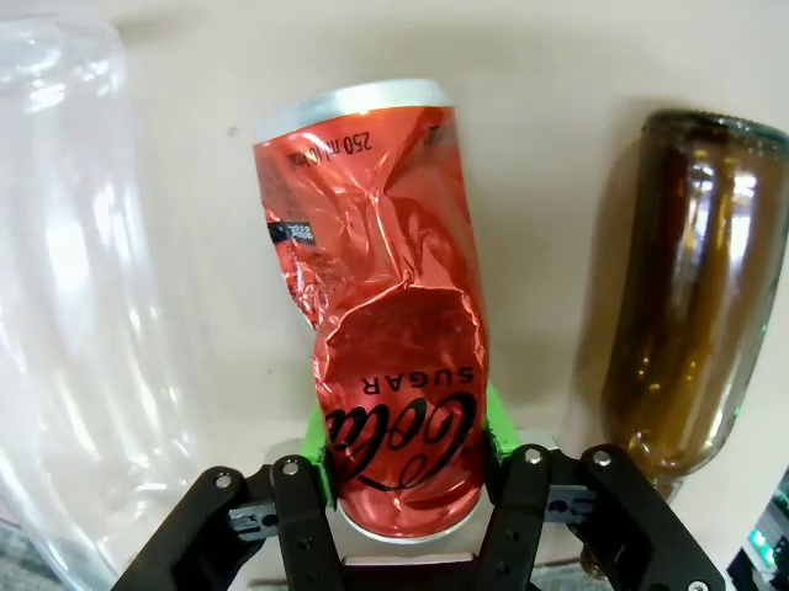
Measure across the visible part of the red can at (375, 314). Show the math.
True span ≈ 4.0 cm
Edge pixels: (313, 325), (481, 297)
Span in the image = √((481 - 313)² + (325 - 297)²) = 170 px
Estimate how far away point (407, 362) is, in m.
0.10
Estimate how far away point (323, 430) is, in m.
0.12
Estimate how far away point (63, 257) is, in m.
0.14
